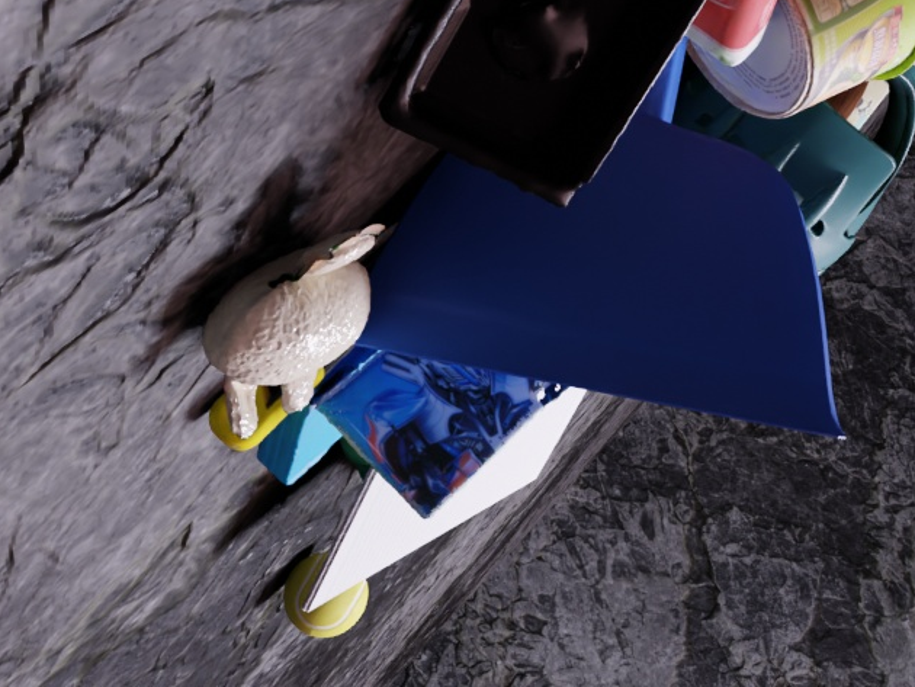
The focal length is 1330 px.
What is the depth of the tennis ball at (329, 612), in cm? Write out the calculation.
Endpoints: (289, 573), (357, 623)
True size ≈ 6.6 cm
Size in pixels = √((357 - 289)² + (623 - 573)²) = 84 px
Distance from the camera = focal length · true size / size in pixels = 1330 · 6.6 / 84 = 104.5 cm
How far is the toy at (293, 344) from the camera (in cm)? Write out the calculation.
Endpoints: (201, 342), (386, 230)
True size ≈ 9.2 cm
Size in pixels = √((386 - 201)² + (342 - 230)²) = 216 px
Distance from the camera = focal length · true size / size in pixels = 1330 · 9.2 / 216 = 56.6 cm
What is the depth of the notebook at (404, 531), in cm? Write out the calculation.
Endpoints: (302, 608), (585, 391)
True size ≈ 24.4 cm
Size in pixels = √((585 - 302)² + (608 - 391)²) = 357 px
Distance from the camera = focal length · true size / size in pixels = 1330 · 24.4 / 357 = 90.9 cm
